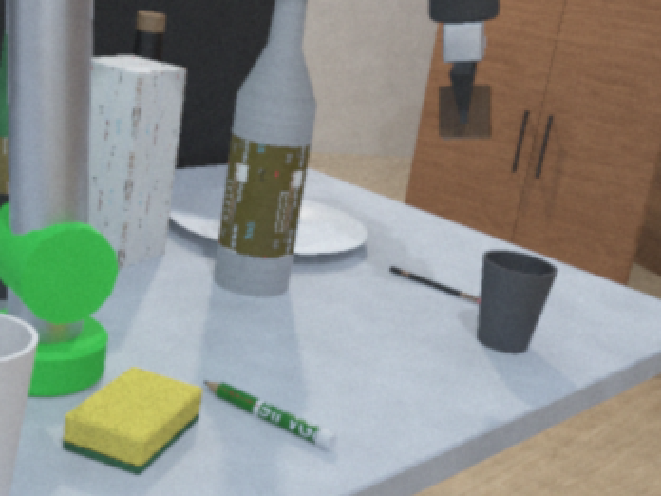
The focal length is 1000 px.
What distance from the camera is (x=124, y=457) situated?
63.2 centimetres

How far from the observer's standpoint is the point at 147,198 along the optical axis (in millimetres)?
979

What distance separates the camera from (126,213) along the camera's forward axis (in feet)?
3.134

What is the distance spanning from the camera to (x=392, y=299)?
3.338ft

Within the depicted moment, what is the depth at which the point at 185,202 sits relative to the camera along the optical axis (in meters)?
1.177

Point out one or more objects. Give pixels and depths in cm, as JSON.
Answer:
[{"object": "marker", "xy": [274, 415], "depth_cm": 72.1}, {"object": "sponge", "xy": [132, 420], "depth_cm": 64.5}]

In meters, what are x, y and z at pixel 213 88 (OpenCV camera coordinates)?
(-0.164, -0.224, 1.392)

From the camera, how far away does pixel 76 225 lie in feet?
2.255

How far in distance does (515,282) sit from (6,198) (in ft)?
1.521

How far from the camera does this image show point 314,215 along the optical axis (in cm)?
122.5

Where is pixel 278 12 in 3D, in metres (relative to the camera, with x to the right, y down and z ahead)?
(-0.048, -0.215, 0.905)

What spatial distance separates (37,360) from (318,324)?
30.1 centimetres

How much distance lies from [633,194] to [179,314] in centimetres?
185.3

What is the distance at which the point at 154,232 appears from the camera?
39.66 inches
